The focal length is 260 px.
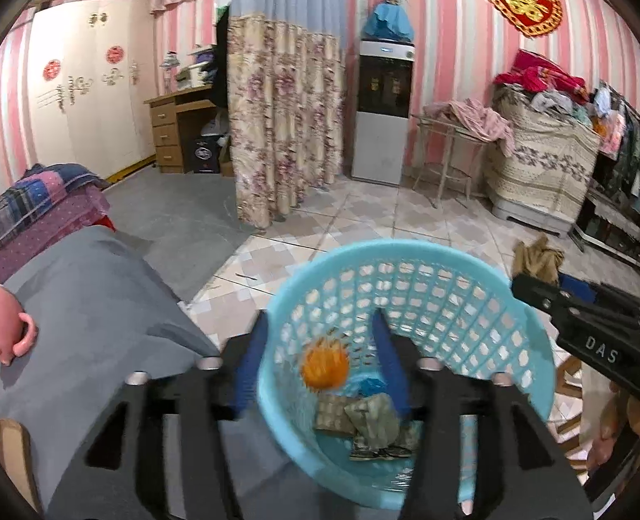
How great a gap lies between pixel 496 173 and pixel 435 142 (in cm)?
53.5

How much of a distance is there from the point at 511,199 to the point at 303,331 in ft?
5.622

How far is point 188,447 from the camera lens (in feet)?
0.141

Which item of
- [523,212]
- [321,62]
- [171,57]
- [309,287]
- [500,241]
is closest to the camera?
[309,287]

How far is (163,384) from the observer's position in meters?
0.066

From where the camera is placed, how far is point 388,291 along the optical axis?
29.1 centimetres

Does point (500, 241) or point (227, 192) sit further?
point (227, 192)

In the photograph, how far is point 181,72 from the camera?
1.663 metres

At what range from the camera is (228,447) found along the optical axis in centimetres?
11.5

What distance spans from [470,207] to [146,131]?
3198 millimetres

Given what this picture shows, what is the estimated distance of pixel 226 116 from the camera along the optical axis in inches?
65.66

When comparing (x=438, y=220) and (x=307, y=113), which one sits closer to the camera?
(x=307, y=113)

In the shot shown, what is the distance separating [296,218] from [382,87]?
1029mm

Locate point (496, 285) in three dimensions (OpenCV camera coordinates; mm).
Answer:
(183, 28, 219)

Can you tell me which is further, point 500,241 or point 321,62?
point 500,241

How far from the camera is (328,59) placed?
3.421 feet

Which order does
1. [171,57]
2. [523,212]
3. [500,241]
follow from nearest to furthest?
[500,241] < [523,212] < [171,57]

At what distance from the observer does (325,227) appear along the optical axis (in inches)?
48.72

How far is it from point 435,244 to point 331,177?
52.38 inches

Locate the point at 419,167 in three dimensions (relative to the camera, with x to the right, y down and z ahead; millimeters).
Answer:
(775, -717, 1791)

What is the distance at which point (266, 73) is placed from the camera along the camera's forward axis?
751 mm

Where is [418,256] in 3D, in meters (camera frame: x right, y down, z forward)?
(0.108, -0.003, 0.265)

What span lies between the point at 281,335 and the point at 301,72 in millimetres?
1176
